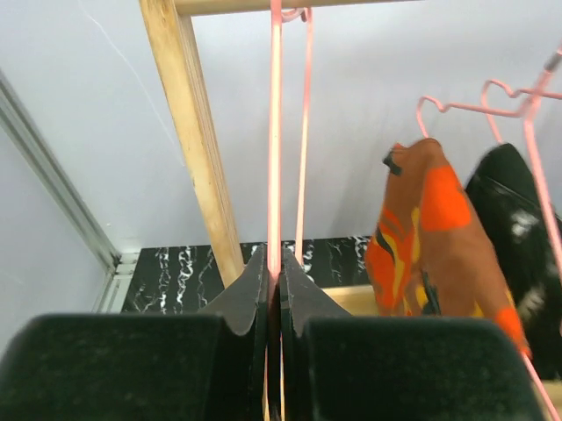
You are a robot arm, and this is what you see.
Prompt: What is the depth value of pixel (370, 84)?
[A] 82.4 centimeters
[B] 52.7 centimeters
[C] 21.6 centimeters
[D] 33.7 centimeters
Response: [B]

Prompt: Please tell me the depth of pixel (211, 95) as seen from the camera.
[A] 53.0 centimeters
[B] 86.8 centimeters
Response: [A]

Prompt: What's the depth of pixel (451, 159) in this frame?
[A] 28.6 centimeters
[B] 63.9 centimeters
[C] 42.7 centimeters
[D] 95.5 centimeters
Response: [B]

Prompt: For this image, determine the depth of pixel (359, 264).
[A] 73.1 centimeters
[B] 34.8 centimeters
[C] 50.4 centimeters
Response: [A]

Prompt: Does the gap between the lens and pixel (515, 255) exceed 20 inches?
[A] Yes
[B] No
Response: [B]

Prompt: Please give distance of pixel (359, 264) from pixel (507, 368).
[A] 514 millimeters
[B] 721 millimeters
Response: [B]

